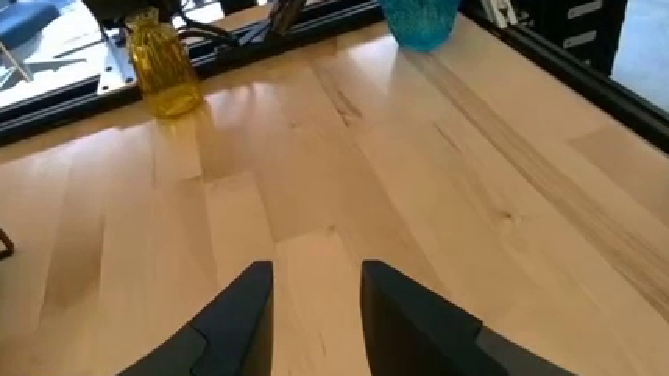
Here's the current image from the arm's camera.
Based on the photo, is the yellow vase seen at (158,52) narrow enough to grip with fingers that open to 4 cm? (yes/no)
no
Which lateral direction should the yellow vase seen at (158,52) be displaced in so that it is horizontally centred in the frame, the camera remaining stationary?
right
